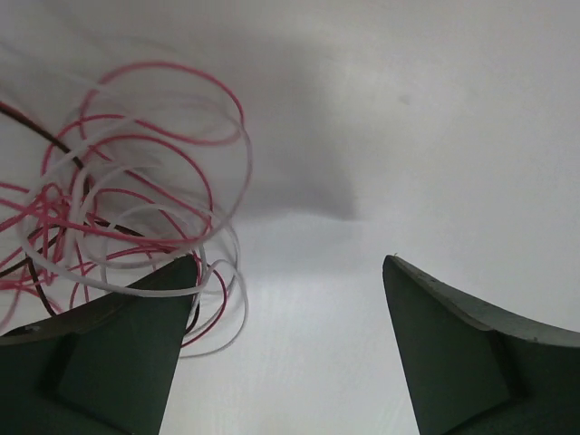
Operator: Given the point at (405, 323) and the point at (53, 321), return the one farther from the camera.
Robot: point at (405, 323)
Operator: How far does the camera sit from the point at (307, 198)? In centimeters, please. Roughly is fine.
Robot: 15
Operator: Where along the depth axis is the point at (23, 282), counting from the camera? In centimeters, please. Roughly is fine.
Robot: 15
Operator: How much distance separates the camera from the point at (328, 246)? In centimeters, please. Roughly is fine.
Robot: 17
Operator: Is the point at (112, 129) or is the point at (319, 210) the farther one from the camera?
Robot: point at (319, 210)
